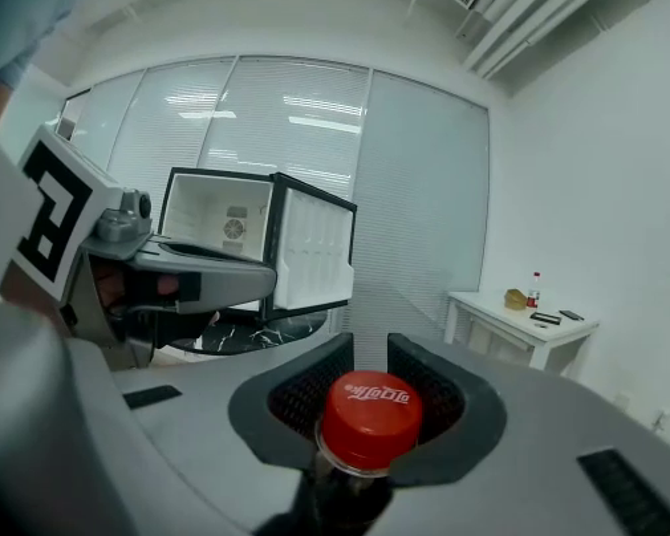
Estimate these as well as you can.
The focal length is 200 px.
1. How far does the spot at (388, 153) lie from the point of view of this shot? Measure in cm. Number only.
115.1
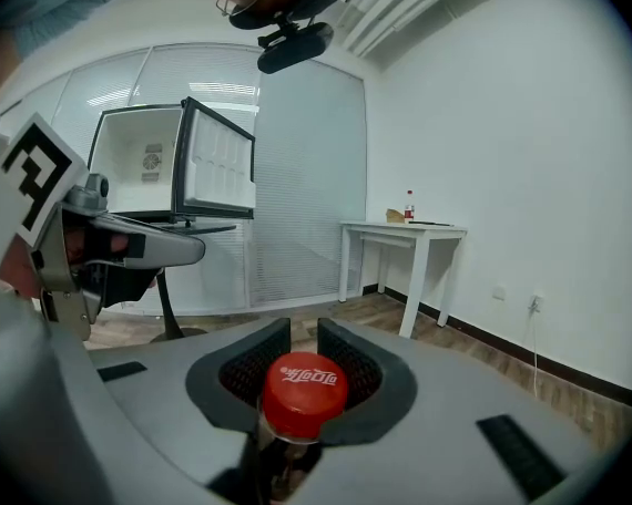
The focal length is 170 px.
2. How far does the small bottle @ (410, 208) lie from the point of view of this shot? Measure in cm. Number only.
101.9
